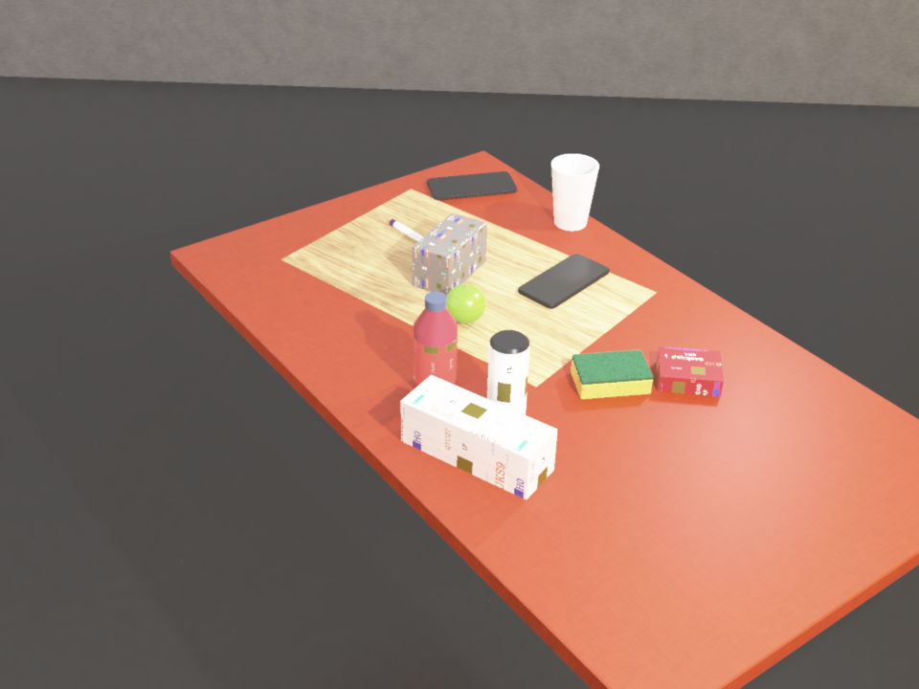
Tell me if the phone near column 471, row 186 is beyond 5 m from the camera. no
How much further from the camera does the surface at column 764, row 125 appear to be than the surface at column 410, row 333 (m)? Tell me briefly. Just about 2.72 m.
Compared with the box near column 449, row 254, is the surface at column 75, row 353 farther from the camera? yes
From the camera, how far is the bottle near column 435, row 342 (m)? Tell me briefly. I'd estimate 1.59 m.
How far from the camera would you say the surface at column 452, row 228 is (m)? Tell me briefly. Maybe 1.88 m.
Give the 3D distance separating the bottle near column 435, row 342 and the phone near column 471, row 186. I need it in m. Tell me briefly. It comes to 0.62 m.
Depth reading at the surface at column 122, row 447 (m)? Tell me briefly. About 2.93 m.
How much extra depth does the surface at column 478, row 150 have over the surface at column 417, row 659 (m)? Tell me briefly. Approximately 1.87 m.
